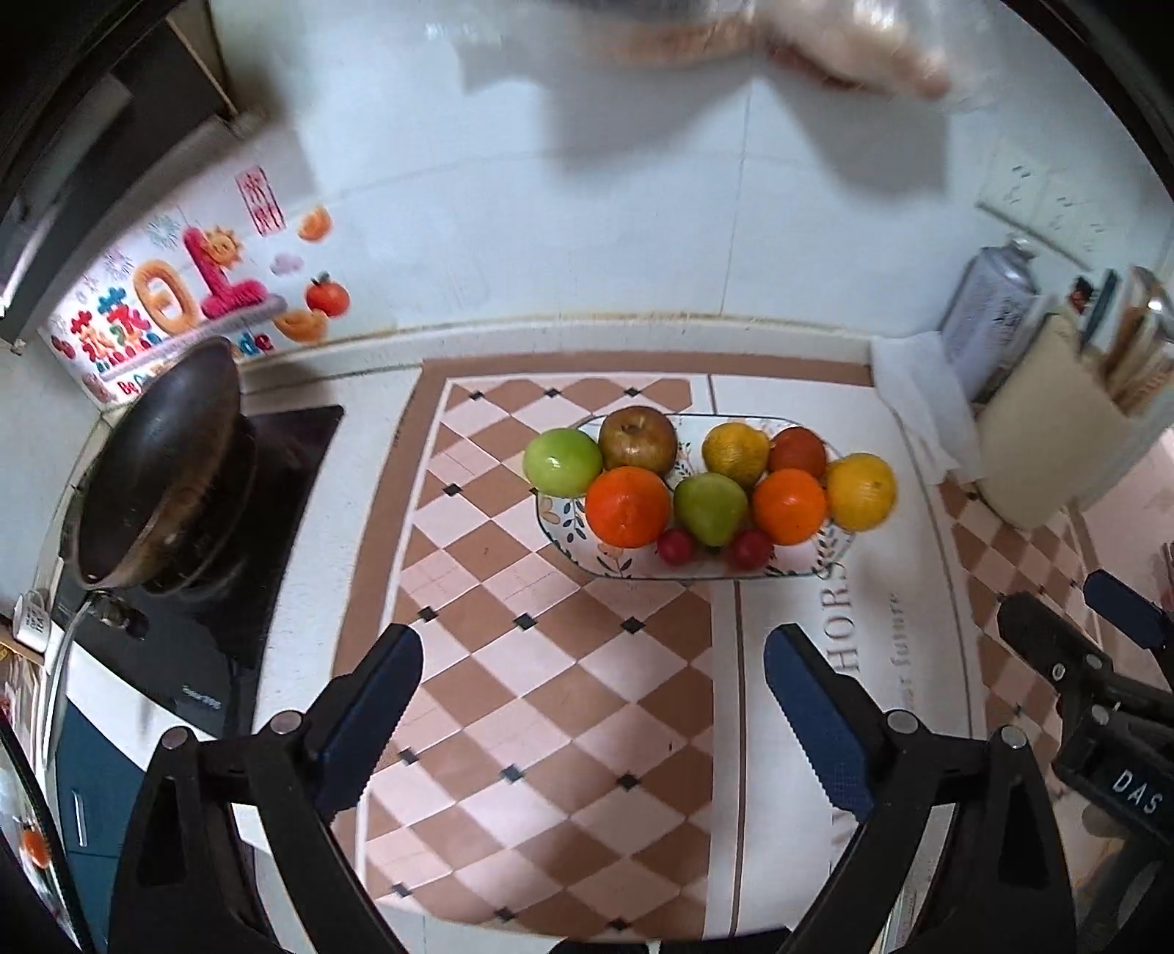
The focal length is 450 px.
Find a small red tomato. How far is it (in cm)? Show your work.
Pixel: (752, 548)
Edge pixels: (737, 568), (764, 533)
Span in the image = √((764 − 737)² + (568 − 533)²) = 44 px
Actual span ≈ 3.3 cm
Distance = focal length × actual span ÷ span in the image = 450 × 3.3 ÷ 44 = 33.8 cm
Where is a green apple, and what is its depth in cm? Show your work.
Pixel: (560, 461)
Edge pixels: (523, 462), (602, 462)
Span in the image = 602 − 523 = 79 px
Actual span ≈ 6.0 cm
Distance = focal length × actual span ÷ span in the image = 450 × 6.0 ÷ 79 = 34.2 cm
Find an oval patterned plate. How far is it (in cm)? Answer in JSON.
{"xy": [560, 518], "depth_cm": 36.7}
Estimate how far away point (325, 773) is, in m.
0.061
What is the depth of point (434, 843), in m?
0.249
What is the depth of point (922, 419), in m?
0.398
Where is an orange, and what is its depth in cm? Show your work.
Pixel: (629, 505)
Edge pixels: (585, 507), (671, 507)
Span in the image = 671 − 585 = 86 px
Actual span ≈ 6.3 cm
Distance = focal length × actual span ÷ span in the image = 450 × 6.3 ÷ 86 = 33.0 cm
